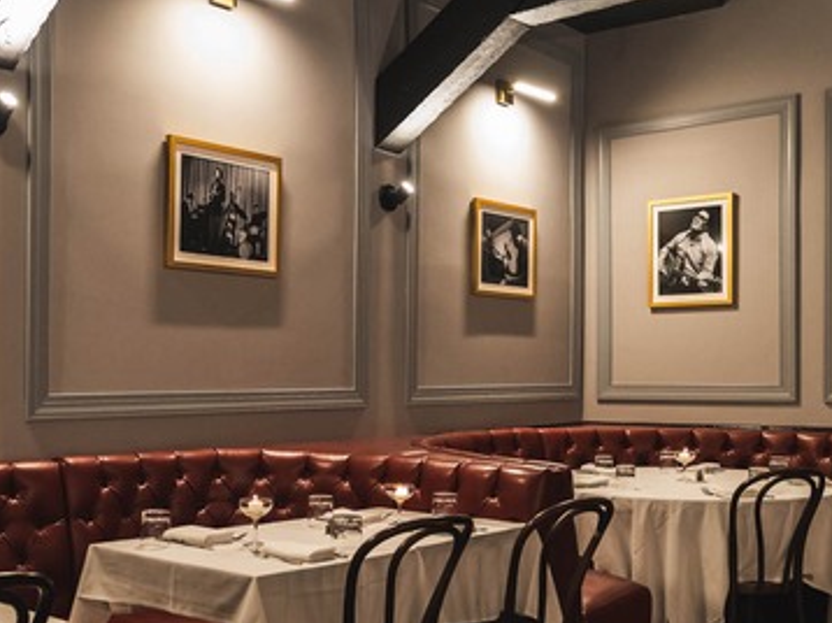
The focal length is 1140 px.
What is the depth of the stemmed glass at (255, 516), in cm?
348.4
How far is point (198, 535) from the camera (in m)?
3.502
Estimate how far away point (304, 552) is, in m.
3.185
